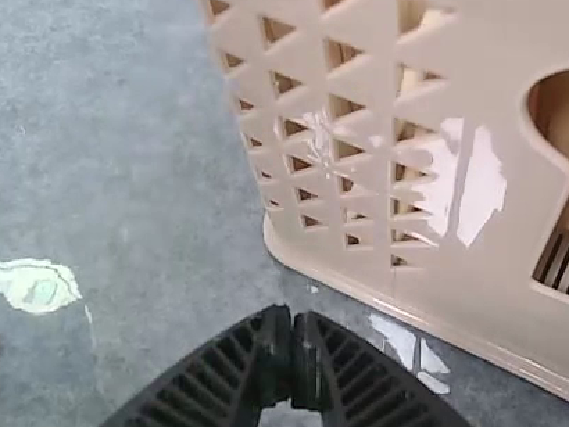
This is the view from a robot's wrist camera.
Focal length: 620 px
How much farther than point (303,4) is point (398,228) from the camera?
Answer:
Something like 0.047 meters.
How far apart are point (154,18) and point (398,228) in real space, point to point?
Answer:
Best guess: 0.194 meters.
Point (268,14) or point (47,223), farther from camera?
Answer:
Looks like point (47,223).
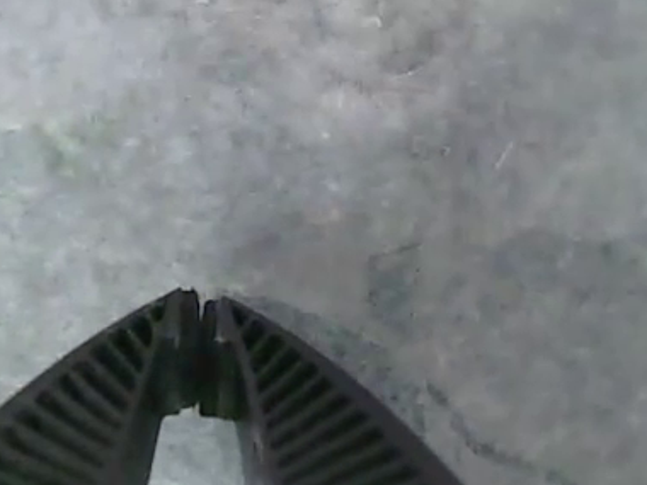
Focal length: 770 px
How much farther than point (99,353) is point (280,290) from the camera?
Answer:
Something like 0.026 meters.
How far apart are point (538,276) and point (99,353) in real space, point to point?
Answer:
Best guess: 0.076 meters.
